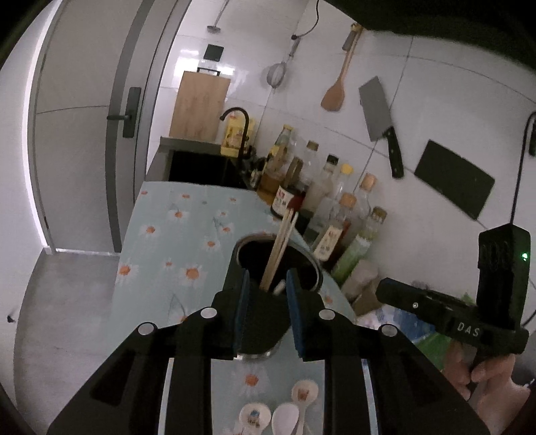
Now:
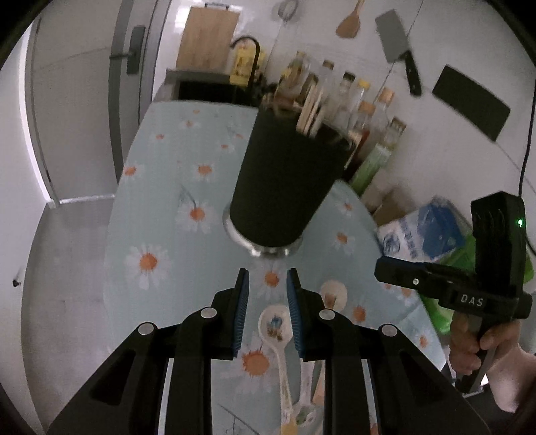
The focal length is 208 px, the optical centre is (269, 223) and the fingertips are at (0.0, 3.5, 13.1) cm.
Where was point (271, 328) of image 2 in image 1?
[250, 418]
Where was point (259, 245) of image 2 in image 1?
[242, 352]
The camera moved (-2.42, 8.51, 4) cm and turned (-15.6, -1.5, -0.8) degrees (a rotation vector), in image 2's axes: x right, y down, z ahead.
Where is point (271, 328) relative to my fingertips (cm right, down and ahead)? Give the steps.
In image 1: (250, 418)
Lens distortion: too large to triangulate
Depth by eye ≈ 20.3 cm
Right of the camera ≈ 0.2 cm
Down from the camera ≈ 11.2 cm
From the fingertips = (right, down, depth) - fingertips = (0.2, 11.2, 20.3) - (0.0, 3.5, 13.1) = (0.2, 7.7, 7.2) cm
Between the fingers? no
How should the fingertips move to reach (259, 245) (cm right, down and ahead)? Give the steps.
In image 1: (242, 352)
Lens distortion: too large to triangulate
Depth by eye ≈ 25.9 cm
Right of the camera = (x - centre x) · depth / focal length = (259 - 269) · 25.9 / 208 = -1.2 cm
Down from the camera = (y - centre y) · depth / focal length = (245 - 223) · 25.9 / 208 = 2.7 cm
From the fingertips = (right, down, depth) - fingertips = (-1.2, 2.7, 25.9) - (0.0, 3.5, 13.1) = (-1.2, -0.8, 12.8) cm
Between the fingers? no
